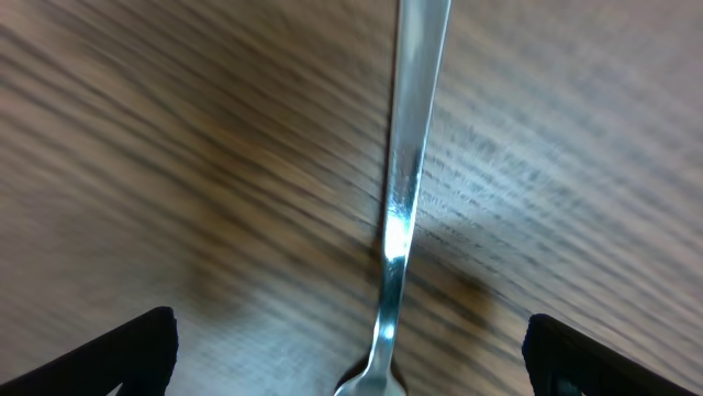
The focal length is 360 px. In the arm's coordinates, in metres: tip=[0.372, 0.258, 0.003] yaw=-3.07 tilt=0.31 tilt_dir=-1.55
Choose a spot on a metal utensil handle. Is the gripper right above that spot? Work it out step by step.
Metal utensil handle: pixel (421, 58)
Where the gripper would land: (348, 302)
Error right in the image ≈ 0.019 m
Error up in the image ≈ 0.072 m
Image right, in the arm's axes = (cos(yaw), sin(yaw)) = (cos(-3.07), sin(-3.07)) = (-0.997, -0.072)
Image up, in the arm's axes = (-sin(yaw), cos(yaw)) = (0.072, -0.997)
Move = error right × image right + error up × image up = 0.019 × (-0.997, -0.072) + 0.072 × (0.072, -0.997) = (-0.014, -0.073) m
New position = tip + move = (0.372, 0.258) + (-0.014, -0.073) = (0.358, 0.185) m
Length of the move = √((-0.014)² + (-0.073)²) = 0.074 m
Lined up (within 0.02 m)? 0.074 ≥ 0.02, so no
